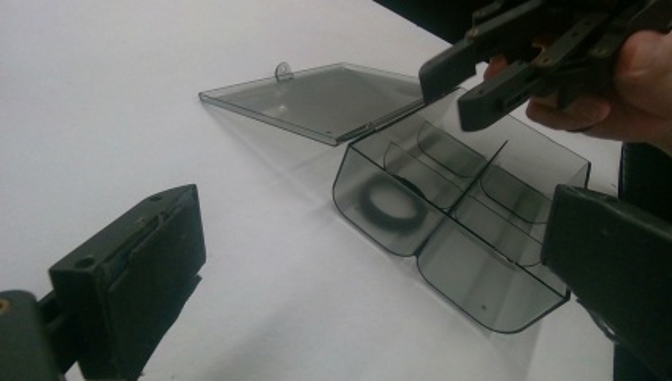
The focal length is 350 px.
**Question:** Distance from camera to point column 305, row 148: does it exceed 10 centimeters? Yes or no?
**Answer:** yes

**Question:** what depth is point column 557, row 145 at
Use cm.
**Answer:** I'd say 27.4 centimeters.

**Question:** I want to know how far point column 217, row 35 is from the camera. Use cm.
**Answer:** That's 34.0 centimeters.

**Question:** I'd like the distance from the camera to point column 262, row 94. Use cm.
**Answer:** Around 27.7 centimeters.

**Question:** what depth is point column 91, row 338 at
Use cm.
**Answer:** I'd estimate 5.7 centimeters.

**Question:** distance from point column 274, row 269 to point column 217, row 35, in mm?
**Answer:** It comes to 274 millimeters.

